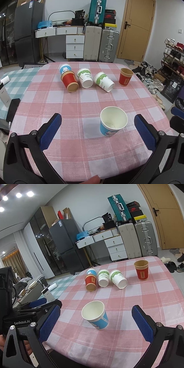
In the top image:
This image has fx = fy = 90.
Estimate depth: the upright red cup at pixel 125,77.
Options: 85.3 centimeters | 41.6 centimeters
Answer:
41.6 centimeters
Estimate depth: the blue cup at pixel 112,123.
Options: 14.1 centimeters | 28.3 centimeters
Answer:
28.3 centimeters
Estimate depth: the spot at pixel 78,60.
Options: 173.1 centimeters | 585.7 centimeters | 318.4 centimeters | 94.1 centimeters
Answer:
173.1 centimeters
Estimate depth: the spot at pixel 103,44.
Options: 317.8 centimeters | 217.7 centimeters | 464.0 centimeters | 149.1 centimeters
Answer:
149.1 centimeters
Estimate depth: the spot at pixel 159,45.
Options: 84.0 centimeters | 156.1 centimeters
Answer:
156.1 centimeters
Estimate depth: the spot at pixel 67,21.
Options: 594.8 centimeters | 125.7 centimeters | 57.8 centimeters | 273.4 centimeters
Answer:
125.7 centimeters
